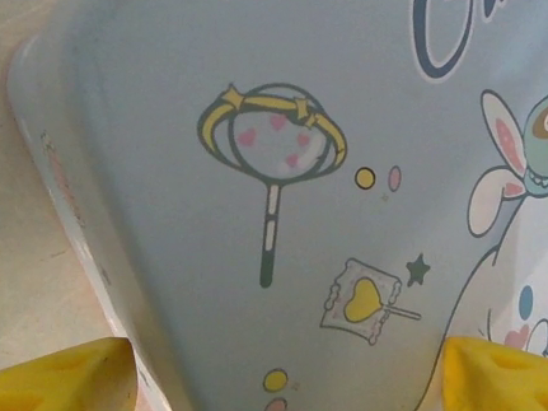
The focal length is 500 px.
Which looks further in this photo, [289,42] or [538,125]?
[538,125]

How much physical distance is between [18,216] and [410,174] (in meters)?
0.088

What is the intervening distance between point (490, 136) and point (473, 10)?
0.072ft

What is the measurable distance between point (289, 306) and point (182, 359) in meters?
0.016

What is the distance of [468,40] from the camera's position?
7.9cm

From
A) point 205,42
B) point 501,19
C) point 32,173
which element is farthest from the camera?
point 32,173

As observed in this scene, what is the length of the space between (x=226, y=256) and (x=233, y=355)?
0.046 ft

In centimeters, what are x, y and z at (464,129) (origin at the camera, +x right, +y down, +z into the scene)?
(3.2, -1.3, 8.2)

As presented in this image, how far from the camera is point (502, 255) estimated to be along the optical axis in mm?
94

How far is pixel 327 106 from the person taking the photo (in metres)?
0.068

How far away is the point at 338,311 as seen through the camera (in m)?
0.075

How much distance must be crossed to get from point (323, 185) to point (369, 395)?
36mm

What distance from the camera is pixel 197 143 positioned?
6.1 cm

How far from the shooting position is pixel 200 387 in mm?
68

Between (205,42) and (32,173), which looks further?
(32,173)

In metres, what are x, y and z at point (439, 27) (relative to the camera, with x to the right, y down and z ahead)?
(0.026, -0.028, 0.075)

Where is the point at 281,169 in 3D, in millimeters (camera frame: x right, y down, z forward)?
(1, -5, 66)

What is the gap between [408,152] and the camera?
0.076 m

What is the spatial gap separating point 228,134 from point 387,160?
2.6 centimetres

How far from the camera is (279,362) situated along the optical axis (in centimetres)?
7.2

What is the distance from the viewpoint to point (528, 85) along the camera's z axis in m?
0.091

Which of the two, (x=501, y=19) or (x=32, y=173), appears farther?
(x=32, y=173)

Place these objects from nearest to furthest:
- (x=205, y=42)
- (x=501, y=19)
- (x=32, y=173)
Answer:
(x=205, y=42), (x=501, y=19), (x=32, y=173)
